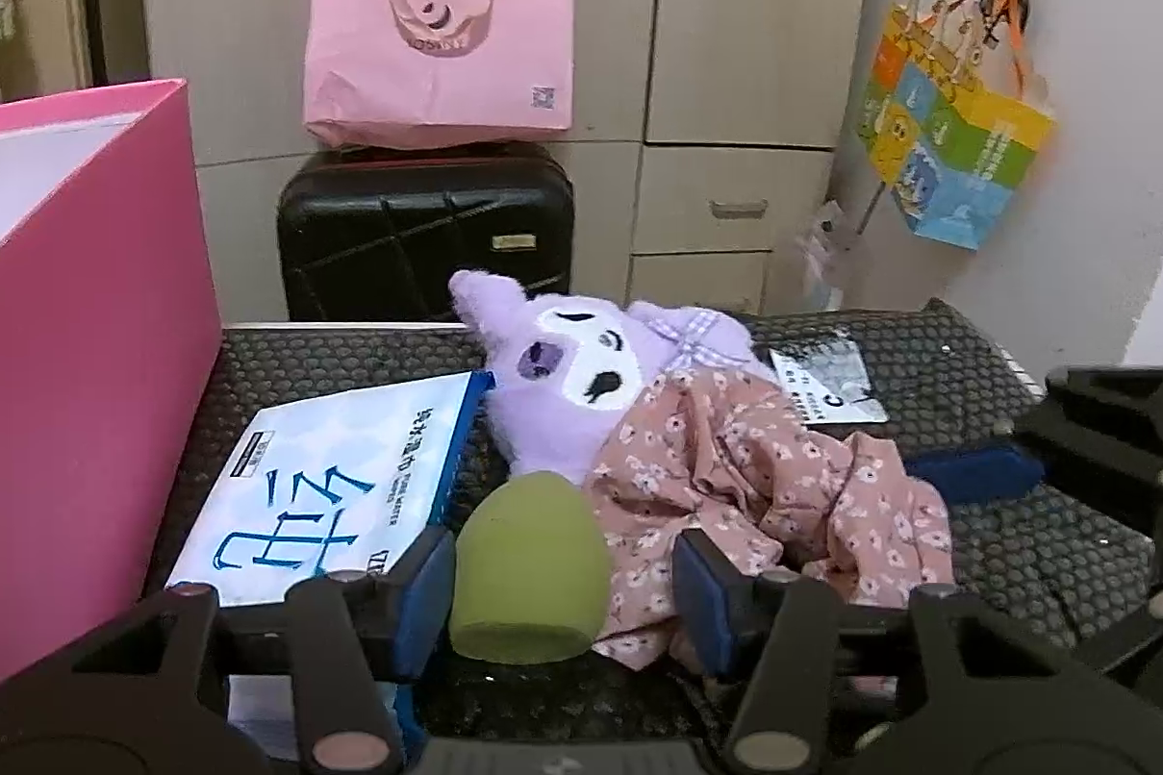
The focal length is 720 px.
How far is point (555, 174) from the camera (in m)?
0.848
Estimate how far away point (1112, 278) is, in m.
0.559
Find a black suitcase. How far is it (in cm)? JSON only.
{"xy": [373, 227], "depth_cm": 78.2}
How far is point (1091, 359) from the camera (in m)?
0.598
